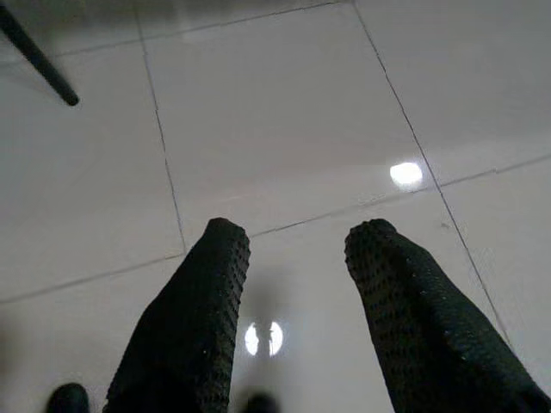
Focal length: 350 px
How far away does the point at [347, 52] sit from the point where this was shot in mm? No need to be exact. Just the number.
857
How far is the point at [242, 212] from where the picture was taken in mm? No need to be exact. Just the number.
712
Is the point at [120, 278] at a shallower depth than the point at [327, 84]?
Yes
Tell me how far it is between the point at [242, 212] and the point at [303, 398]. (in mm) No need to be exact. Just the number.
358
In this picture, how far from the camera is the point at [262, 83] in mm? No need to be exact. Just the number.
830
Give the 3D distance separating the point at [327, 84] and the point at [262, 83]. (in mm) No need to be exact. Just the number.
157
